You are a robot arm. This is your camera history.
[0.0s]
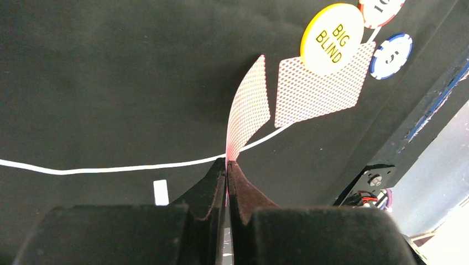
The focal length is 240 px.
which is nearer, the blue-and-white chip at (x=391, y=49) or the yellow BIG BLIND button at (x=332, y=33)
the yellow BIG BLIND button
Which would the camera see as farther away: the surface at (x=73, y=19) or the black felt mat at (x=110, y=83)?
the black felt mat at (x=110, y=83)
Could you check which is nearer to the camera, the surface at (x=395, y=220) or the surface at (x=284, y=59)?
the surface at (x=284, y=59)
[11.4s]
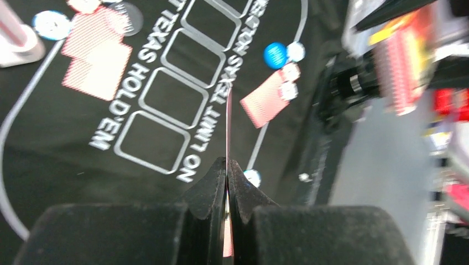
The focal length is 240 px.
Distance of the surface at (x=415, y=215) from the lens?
roughly 0.647 metres
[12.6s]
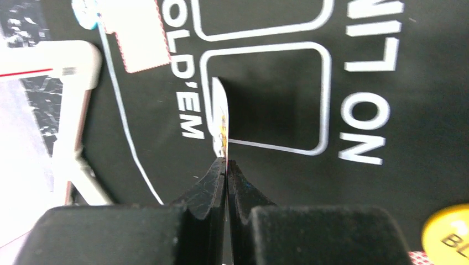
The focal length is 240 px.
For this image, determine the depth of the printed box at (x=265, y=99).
roughly 0.165 metres
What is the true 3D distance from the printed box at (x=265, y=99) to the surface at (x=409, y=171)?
roughly 0.094 metres
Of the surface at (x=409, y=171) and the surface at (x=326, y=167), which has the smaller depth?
the surface at (x=409, y=171)
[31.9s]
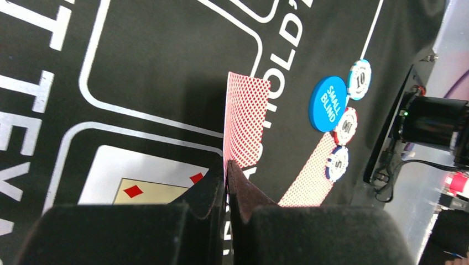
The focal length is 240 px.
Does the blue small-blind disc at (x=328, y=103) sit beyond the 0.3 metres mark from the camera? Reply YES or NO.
NO
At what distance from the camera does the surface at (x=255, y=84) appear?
roughly 0.145 metres
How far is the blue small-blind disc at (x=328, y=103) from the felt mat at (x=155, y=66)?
roughly 0.153 metres
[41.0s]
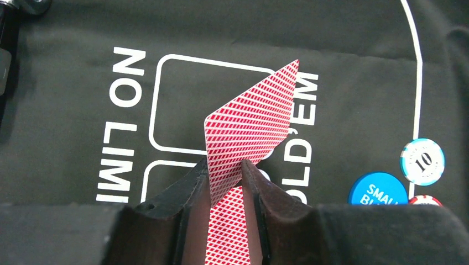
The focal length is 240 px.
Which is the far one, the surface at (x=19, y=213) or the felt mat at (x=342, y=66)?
the felt mat at (x=342, y=66)
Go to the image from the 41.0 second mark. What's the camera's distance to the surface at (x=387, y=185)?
roughly 0.193 metres
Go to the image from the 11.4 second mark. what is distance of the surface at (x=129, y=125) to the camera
roughly 0.355 metres
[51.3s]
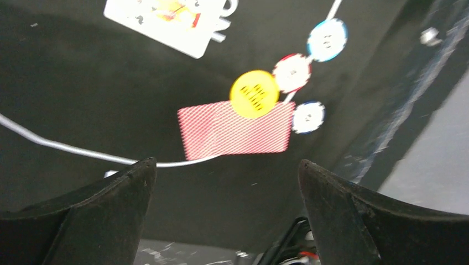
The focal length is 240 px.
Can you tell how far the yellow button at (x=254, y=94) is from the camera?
roughly 0.253 metres
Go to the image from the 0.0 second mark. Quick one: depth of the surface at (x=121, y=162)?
roughly 0.182 metres
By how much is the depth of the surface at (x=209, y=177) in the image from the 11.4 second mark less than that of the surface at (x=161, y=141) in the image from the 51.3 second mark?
0.149 metres
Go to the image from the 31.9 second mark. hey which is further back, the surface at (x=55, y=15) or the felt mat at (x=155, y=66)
the felt mat at (x=155, y=66)
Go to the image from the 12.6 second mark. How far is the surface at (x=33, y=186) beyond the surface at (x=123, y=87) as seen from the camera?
roughly 0.205 metres
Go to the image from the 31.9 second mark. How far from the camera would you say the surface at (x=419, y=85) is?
roughly 0.324 metres
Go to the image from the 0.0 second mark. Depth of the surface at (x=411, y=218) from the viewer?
roughly 0.536 metres
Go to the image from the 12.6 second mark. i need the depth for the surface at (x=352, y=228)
roughly 0.031 metres
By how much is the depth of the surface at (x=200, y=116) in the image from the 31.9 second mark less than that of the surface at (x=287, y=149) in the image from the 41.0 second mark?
0.043 metres
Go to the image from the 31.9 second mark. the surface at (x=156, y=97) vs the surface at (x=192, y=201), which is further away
the surface at (x=156, y=97)
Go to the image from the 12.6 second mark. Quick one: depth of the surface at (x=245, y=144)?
roughly 0.188 metres
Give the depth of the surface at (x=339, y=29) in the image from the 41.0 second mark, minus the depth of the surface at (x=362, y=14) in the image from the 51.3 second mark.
-0.046 metres
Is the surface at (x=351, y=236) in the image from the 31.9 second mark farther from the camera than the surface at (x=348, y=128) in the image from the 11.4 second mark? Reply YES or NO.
NO
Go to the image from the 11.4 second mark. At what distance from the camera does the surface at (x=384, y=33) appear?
roughly 0.173 metres
